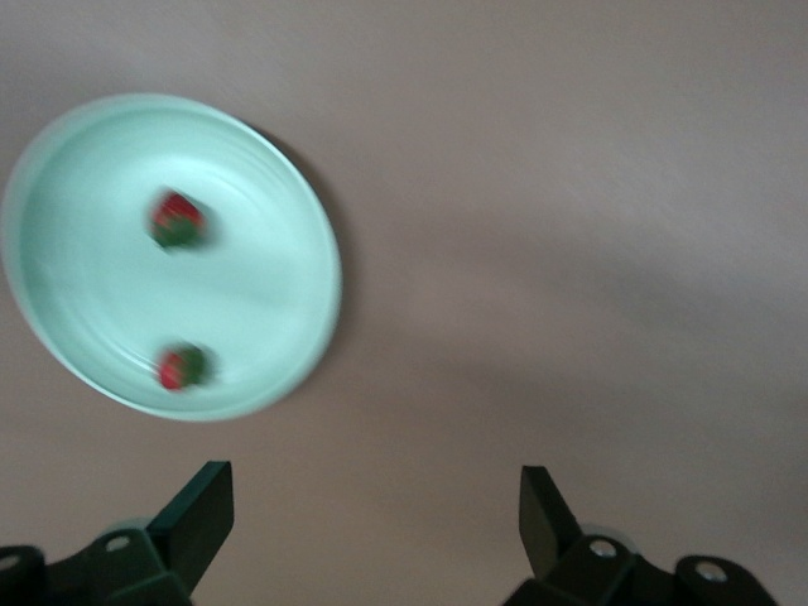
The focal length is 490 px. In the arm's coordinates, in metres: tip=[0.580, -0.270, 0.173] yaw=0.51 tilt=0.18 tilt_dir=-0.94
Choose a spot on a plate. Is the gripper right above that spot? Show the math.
Plate: pixel (294, 234)
Going straight down, the gripper lands at: (386, 331)
Offset right in the picture: about -0.055 m
Offset up in the picture: about 0.067 m
Picture right, in the arm's axes = (cos(yaw), sin(yaw)) = (cos(0.51), sin(0.51)) = (0.873, 0.488)
Picture up, in the arm's axes = (-sin(yaw), cos(yaw)) = (-0.488, 0.873)
Move = offset right * picture right + offset up * picture up = -0.055 * (0.873, 0.488) + 0.067 * (-0.488, 0.873) = (-0.081, 0.032) m
New position = tip + move = (0.580, -0.270) + (-0.081, 0.032) = (0.499, -0.238) m
Distance to move = sqrt((-0.081)^2 + 0.032^2) = 0.087 m
Lined up (within 0.02 m)? 0.087 >= 0.02, so no
